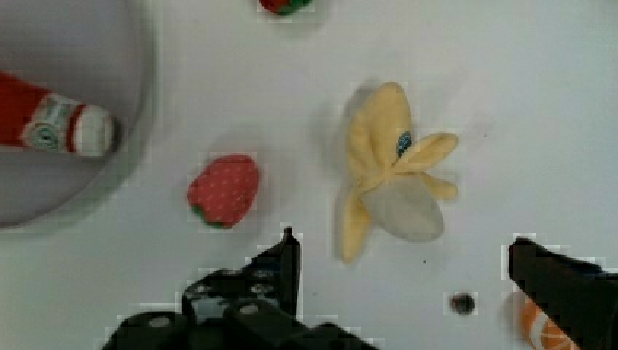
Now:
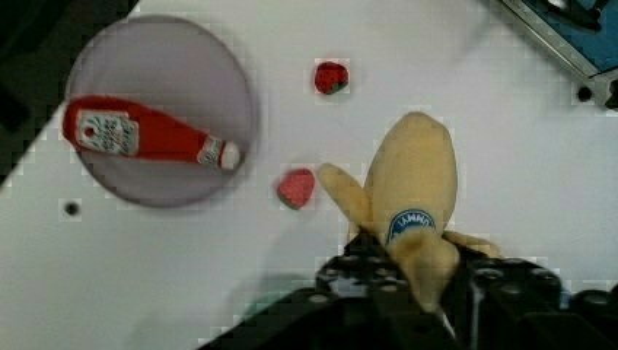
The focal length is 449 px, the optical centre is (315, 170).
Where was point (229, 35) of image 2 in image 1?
out of view
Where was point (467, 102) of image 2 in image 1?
out of view
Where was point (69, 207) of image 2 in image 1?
out of view
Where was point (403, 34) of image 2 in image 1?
out of view
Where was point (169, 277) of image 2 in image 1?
out of view
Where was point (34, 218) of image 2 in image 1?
out of view
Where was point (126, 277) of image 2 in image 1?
out of view
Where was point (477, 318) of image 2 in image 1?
on the gripper
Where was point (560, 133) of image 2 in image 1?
out of view
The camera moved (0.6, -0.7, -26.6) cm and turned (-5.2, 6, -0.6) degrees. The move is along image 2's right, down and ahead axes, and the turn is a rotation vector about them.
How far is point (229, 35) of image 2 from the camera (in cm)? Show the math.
Same point in image 1: out of view, so can't triangulate
Estimated depth ≈ 59.7 cm
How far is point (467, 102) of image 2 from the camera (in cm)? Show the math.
Same point in image 1: out of view, so can't triangulate
Estimated depth ≈ 61.5 cm
